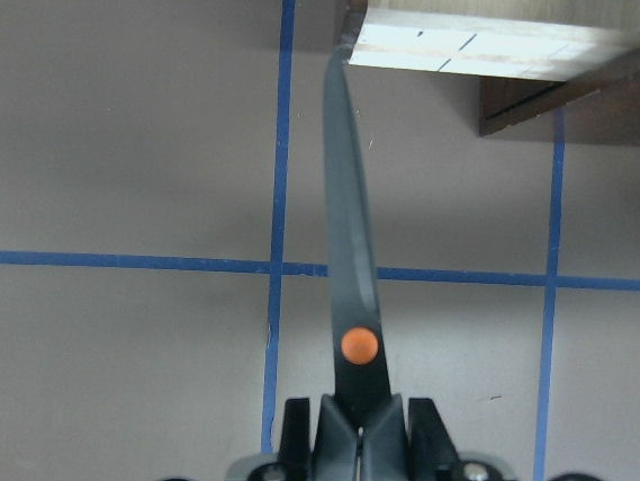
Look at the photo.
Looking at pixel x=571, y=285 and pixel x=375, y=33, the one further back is pixel x=571, y=285.
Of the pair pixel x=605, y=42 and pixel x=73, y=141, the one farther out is pixel x=73, y=141.
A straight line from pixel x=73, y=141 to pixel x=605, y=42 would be 36.0 cm long.
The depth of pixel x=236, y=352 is 41.9 cm.
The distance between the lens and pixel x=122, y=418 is 40.9 cm.
